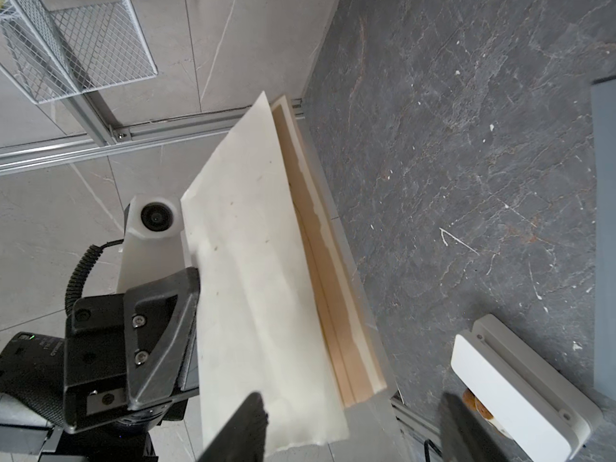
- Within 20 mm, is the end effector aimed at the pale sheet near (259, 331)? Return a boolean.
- False
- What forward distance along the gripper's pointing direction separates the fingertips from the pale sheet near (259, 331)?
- Roughly 4.2 cm
